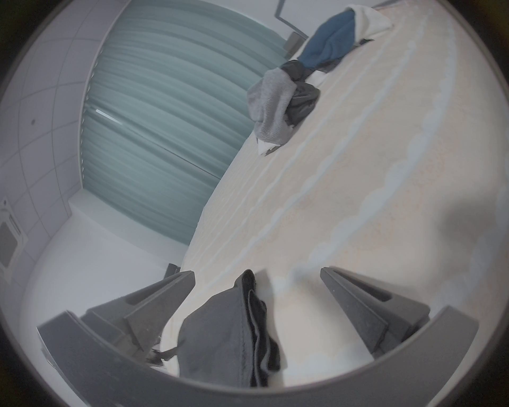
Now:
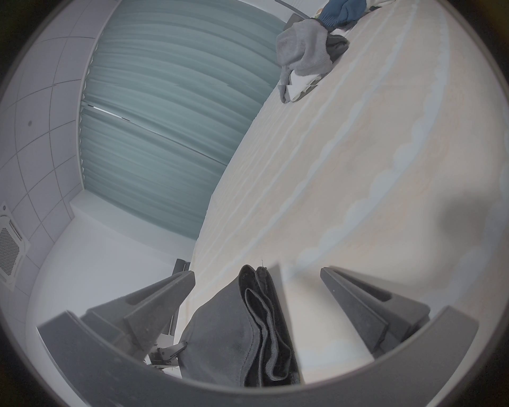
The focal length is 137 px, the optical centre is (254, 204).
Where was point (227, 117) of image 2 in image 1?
[222, 133]
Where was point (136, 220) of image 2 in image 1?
[131, 223]
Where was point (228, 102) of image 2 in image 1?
[224, 119]
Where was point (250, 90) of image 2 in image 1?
[245, 108]
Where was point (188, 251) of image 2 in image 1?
[180, 256]
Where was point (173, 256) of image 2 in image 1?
[165, 260]
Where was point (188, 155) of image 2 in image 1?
[183, 166]
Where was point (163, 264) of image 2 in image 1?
[156, 267]
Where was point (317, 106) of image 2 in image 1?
[265, 185]
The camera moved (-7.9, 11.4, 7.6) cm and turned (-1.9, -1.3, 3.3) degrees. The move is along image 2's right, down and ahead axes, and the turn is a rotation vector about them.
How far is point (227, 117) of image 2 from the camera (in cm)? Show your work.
In image 1: (222, 133)
Lens distortion: too large to triangulate
Depth ≈ 126.7 cm
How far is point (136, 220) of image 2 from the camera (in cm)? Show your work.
In image 1: (131, 223)
Lens distortion: too large to triangulate
Depth ≈ 195.1 cm
